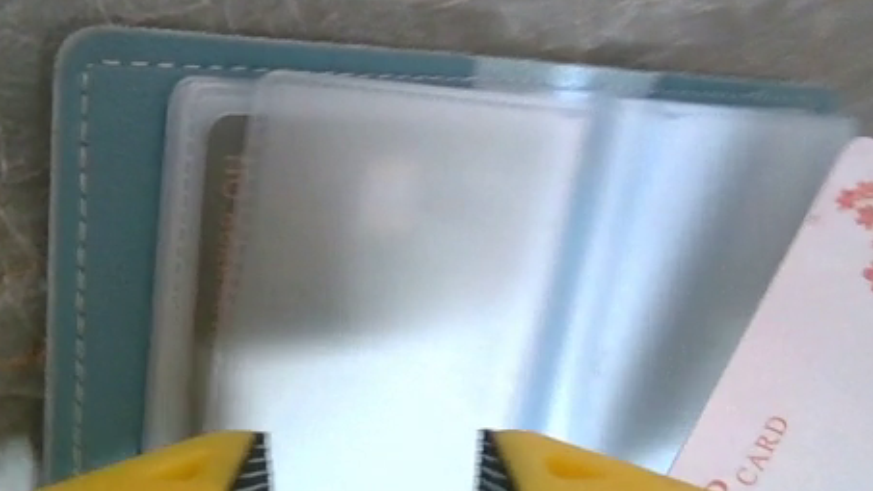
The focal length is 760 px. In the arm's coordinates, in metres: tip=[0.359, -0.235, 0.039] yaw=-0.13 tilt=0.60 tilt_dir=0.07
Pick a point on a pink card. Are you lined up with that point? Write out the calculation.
Pink card: at (845, 418)
Where the gripper would land if it went straight down: (310, 402)
Offset right in the image ≈ 0.082 m
Offset up in the image ≈ -0.018 m
Image right, in the arm's axes = (cos(yaw), sin(yaw)) = (cos(-0.13), sin(-0.13)) = (0.992, -0.130)
Image up, in the arm's axes = (-sin(yaw), cos(yaw)) = (0.130, 0.992)
Move = offset right × image right + offset up × image up = 0.082 × (0.992, -0.130) + (-0.018) × (0.130, 0.992) = (0.079, -0.029) m
Goal = tip + move = (0.359, -0.235) + (0.079, -0.029) = (0.438, -0.264) m
Length of the move = √(0.079² + (-0.029)²) = 0.084 m
Lined up (within 0.02 m)? 0.084 ≥ 0.02, so no
